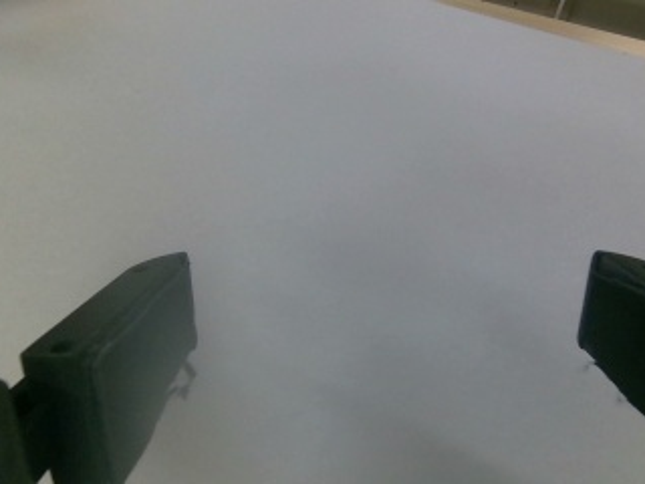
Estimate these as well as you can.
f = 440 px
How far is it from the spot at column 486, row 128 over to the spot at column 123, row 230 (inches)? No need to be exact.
8 in

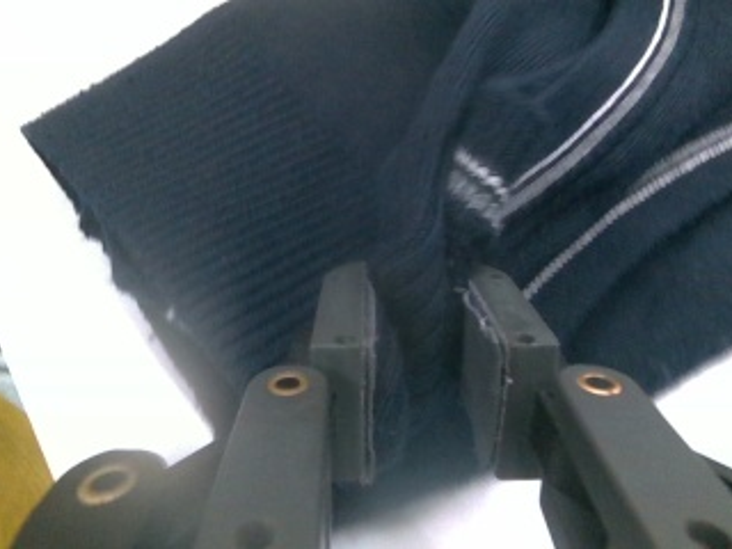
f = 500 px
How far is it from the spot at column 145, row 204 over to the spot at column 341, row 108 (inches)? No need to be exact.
3 in

